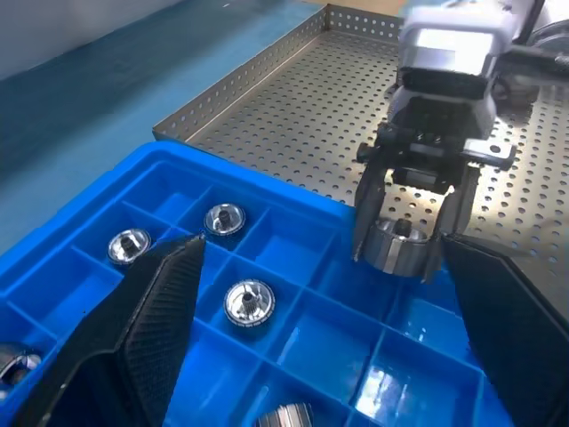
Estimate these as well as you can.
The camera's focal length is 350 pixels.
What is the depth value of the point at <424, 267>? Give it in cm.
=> 18.8 cm.
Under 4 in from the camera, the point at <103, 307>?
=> Yes.
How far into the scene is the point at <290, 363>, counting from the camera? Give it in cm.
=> 21.9 cm.
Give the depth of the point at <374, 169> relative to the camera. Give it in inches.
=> 8.3 in.
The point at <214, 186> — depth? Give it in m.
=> 0.291 m.
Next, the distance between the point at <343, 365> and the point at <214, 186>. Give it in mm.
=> 169 mm.
